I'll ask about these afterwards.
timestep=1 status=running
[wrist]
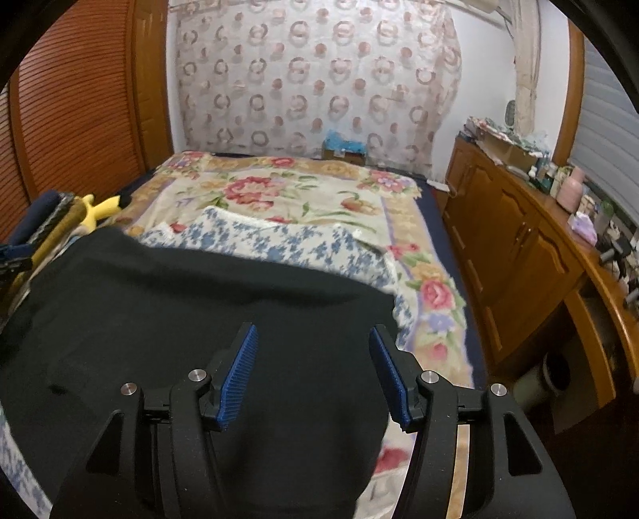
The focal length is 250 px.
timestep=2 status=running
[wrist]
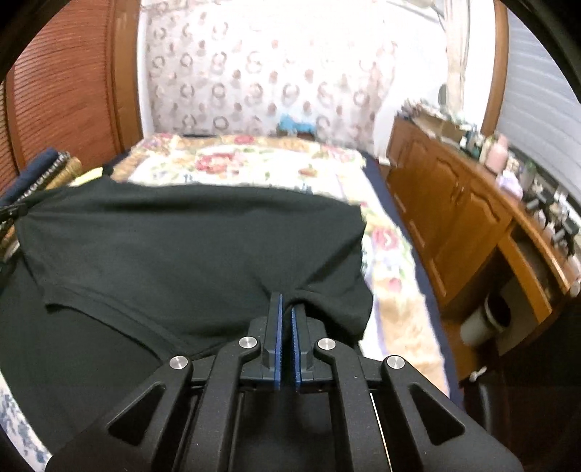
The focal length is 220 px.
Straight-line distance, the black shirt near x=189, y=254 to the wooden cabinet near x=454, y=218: 125cm.
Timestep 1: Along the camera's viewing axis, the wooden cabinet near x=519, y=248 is 83cm out.
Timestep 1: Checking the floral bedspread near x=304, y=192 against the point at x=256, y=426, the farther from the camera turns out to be the floral bedspread near x=304, y=192.
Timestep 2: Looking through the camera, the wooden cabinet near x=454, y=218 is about 94cm away.
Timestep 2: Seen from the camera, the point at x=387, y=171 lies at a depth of 184cm.
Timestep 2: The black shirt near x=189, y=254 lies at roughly 20cm from the camera.
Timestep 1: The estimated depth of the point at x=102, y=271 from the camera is 25cm.
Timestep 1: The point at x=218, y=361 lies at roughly 8cm from the camera.
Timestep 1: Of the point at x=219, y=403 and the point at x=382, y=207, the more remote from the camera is the point at x=382, y=207.
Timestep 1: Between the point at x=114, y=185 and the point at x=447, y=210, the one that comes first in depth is the point at x=114, y=185.
